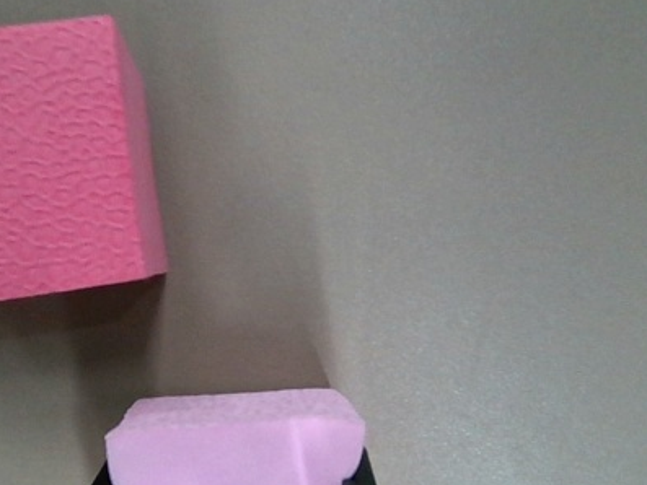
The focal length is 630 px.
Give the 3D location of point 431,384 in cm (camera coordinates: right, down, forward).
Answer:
(3.3, 4.5, 20.0)

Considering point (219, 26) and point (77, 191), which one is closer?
point (77, 191)

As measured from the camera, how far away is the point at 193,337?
19.3cm

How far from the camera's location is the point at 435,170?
0.663ft

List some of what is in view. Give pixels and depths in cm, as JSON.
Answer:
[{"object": "red cube", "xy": [0, 187], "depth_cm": 13.4}]

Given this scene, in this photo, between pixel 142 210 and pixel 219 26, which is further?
pixel 219 26

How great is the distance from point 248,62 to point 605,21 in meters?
0.115

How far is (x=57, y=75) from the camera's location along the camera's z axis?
0.136 metres

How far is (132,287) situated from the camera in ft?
0.627

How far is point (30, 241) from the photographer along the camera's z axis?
13.4cm

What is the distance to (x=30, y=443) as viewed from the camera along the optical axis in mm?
187

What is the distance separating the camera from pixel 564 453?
0.203 metres

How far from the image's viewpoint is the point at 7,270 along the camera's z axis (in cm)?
13.4

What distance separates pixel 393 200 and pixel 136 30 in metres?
0.097

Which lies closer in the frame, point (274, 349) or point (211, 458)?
point (211, 458)

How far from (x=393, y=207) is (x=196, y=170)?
2.48 inches

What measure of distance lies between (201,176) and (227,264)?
0.029 metres

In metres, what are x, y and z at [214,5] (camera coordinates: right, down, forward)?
(-0.035, -0.075, 0.197)
